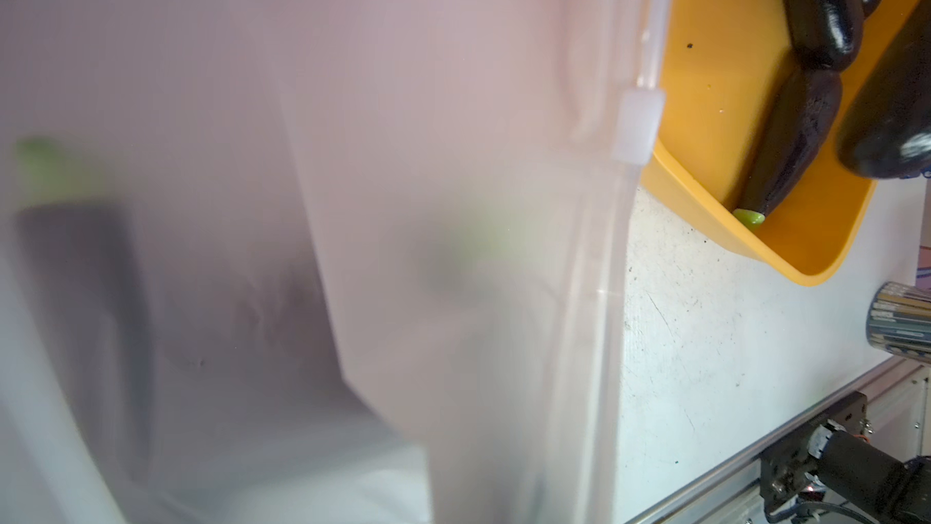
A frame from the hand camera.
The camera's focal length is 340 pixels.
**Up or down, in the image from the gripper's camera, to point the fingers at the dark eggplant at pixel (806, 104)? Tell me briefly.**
It has to go up to point at the dark eggplant at pixel (806, 104).

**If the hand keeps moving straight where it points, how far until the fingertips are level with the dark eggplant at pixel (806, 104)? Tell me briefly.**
Roughly 0.223 metres.

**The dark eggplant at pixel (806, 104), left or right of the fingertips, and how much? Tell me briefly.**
0.252 metres right or so.

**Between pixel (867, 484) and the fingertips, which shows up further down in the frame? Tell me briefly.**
In the frame, pixel (867, 484) appears further down.

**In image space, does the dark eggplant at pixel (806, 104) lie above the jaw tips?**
Yes.

